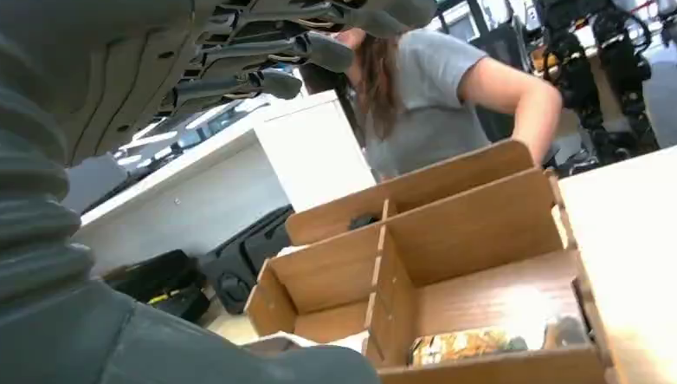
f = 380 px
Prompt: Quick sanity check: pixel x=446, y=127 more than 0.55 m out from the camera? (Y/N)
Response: Y

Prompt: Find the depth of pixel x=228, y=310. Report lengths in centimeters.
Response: 58.6 cm

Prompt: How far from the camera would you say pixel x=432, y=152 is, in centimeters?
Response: 73.1 cm

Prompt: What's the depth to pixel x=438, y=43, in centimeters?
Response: 68.4 cm

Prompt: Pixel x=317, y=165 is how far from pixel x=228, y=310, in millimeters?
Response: 273 mm

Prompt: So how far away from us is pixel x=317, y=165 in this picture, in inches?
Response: 20.4 in

